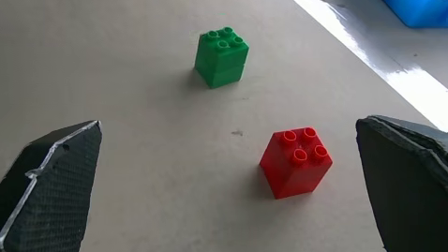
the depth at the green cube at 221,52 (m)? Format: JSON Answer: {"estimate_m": 0.283}
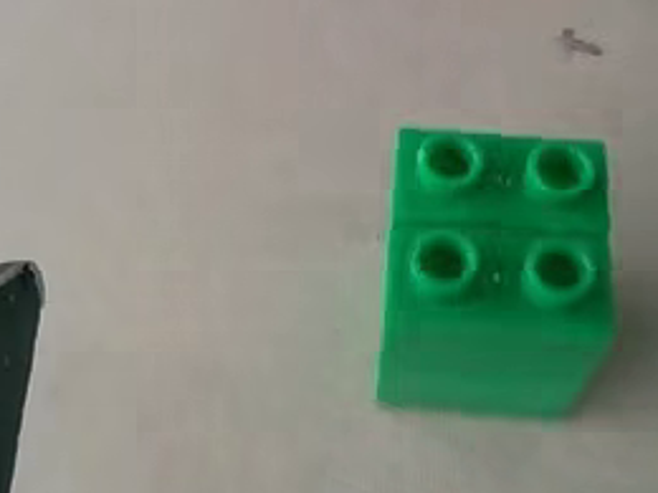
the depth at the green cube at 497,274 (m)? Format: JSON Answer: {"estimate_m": 0.139}
